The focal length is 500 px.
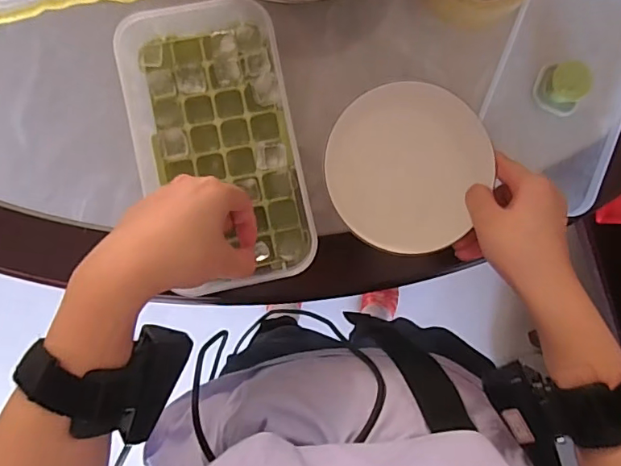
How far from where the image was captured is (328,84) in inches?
17.16

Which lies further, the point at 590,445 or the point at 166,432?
the point at 166,432

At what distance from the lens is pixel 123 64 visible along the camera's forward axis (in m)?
0.384

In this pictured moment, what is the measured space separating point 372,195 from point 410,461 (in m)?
0.184

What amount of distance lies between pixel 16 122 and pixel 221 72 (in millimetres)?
183

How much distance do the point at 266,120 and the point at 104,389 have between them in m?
0.227

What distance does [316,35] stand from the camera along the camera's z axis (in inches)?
17.08

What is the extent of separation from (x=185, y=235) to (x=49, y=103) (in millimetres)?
225

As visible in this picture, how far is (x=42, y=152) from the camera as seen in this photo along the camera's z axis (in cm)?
44.2

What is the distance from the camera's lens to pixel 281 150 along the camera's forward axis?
0.403m

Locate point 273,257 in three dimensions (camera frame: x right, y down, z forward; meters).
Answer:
(-0.029, 0.019, 0.408)

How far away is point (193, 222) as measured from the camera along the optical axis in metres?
0.313

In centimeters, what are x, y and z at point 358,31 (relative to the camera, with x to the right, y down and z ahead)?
(4.2, -17.8, 43.2)

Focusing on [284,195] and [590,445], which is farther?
[284,195]

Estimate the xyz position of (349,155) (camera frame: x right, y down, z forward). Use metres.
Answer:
(0.029, -0.058, 0.370)

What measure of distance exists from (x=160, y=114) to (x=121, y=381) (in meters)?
0.206

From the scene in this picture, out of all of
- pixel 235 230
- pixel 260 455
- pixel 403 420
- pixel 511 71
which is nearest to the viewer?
pixel 260 455

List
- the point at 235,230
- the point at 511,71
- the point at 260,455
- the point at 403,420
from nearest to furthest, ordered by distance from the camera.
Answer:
1. the point at 260,455
2. the point at 403,420
3. the point at 235,230
4. the point at 511,71

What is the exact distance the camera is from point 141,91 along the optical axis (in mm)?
401

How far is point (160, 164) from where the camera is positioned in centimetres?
40.8

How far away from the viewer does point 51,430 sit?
0.282m

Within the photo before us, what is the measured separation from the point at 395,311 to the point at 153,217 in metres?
0.943
